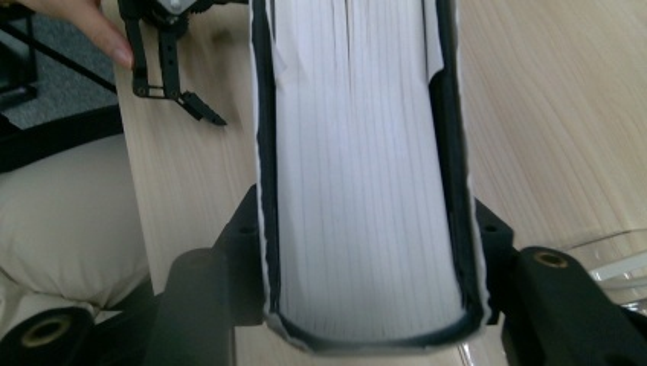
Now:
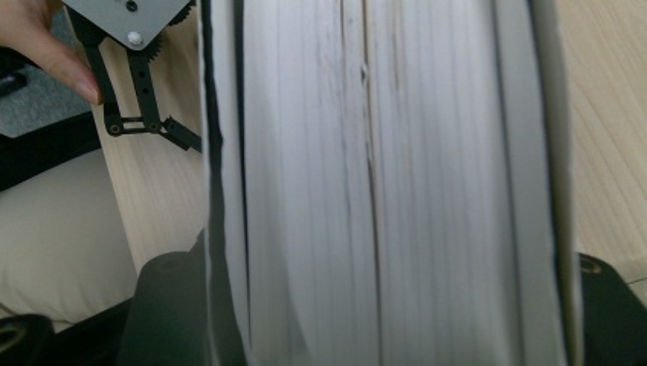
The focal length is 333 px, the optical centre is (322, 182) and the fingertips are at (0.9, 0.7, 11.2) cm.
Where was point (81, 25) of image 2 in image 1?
[126, 2]
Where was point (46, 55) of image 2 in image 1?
[93, 26]
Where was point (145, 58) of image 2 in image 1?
[174, 36]
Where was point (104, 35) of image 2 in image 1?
[145, 11]
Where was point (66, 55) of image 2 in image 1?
[109, 26]
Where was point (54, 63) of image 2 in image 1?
[98, 32]
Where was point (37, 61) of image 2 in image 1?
[85, 31]
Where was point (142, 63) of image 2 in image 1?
[171, 39]
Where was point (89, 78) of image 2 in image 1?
[126, 46]
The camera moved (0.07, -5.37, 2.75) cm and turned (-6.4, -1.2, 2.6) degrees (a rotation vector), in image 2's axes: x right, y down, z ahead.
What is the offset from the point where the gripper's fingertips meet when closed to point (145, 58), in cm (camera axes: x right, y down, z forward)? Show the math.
In image 1: (174, 36)
Lens distortion: small
With the camera's turn undone = (174, 36) rotated by (6.4, 1.2, -2.6) degrees = (167, -2)
Disparity in y = -2 − 58 = -60 px
Pixels from centre = -2 − 182 = -184 px
Depth = (focal length × move down − pixels from centre × move ahead) ÷ disparity = (333 × (-5.37) − (-184) × 2.75) ÷ (-60) = (-1788.21 − (-506)) ÷ (-60) = -1282.21 ÷ (-60) = 21.4 cm
Right of the camera ≈ -11.6 cm
Down from the camera ≈ -8.0 cm
Offset = (right, down, depth) − fingertips = (-11.6, -8.0, 21.4) − (0.9, 0.7, 11.2) = (-12.5, -8.7, 10.2) cm
Between the fingers? no
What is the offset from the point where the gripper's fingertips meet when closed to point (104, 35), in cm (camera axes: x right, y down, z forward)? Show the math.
In image 1: (145, 11)
Lens distortion: small
With the camera's turn undone = (145, 11) rotated by (6.4, 1.2, -2.6) degrees = (134, -28)
Disparity in y = -28 − 35 = -63 px
Pixels from centre = -28 − 182 = -210 px
Depth = (focal length × move down − pixels from centre × move ahead) ÷ disparity = (333 × (-5.37) − (-210) × 2.75) ÷ (-63) = (-1788.21 − (-577.5)) ÷ (-63) = -1210.71 ÷ (-63) = 19.2 cm
Right of the camera ≈ -12.7 cm
Down from the camera ≈ -8.6 cm
Offset = (right, down, depth) − fingertips = (-12.7, -8.6, 19.2) − (0.9, 0.7, 11.2) = (-13.6, -9.3, 8.0) cm
Between the fingers? no
